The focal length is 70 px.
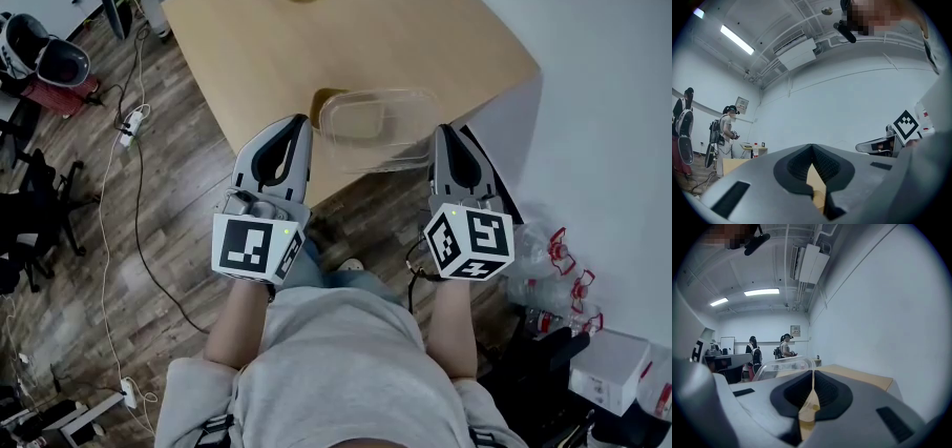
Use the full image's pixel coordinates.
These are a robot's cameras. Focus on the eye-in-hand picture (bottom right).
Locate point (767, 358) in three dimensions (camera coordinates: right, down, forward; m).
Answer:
(-2.139, 0.979, 2.635)

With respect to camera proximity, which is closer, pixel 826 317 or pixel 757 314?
pixel 826 317

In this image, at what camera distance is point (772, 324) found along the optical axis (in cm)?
287.9

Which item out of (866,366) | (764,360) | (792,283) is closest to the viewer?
(866,366)

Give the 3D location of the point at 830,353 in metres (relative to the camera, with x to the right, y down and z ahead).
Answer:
(0.407, 0.364, 1.472)

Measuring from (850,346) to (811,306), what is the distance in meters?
2.563

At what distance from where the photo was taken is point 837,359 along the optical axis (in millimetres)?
1211

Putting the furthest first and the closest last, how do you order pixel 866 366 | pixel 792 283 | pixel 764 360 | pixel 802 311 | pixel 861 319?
pixel 802 311 > pixel 764 360 > pixel 792 283 > pixel 861 319 > pixel 866 366

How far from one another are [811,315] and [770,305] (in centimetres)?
200.4

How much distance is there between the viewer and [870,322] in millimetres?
610

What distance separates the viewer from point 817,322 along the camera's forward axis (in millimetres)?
2309

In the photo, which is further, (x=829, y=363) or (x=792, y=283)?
(x=792, y=283)

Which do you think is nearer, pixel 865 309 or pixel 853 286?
pixel 865 309

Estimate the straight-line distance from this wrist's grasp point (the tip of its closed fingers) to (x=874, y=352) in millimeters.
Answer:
829

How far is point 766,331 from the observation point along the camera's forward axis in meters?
2.765

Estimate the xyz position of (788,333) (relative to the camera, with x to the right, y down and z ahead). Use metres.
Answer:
(-1.197, -0.204, 3.034)

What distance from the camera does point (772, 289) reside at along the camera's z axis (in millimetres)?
1560

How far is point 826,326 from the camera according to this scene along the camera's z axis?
5.480 ft

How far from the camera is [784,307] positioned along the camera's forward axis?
3020 millimetres

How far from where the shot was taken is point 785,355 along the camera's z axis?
1709mm

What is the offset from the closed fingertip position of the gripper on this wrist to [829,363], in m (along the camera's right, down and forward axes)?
(0.407, 0.563, 1.384)

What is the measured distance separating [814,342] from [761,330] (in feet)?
8.505

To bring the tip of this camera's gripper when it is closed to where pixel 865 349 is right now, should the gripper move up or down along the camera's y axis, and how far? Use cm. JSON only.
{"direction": "down", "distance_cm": 9.3}

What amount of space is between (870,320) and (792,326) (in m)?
3.041

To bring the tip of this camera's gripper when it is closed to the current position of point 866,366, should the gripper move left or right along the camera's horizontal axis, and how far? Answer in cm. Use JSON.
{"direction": "right", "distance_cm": 65.5}

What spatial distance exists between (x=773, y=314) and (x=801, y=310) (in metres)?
1.458

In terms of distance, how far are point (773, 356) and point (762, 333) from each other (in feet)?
4.046
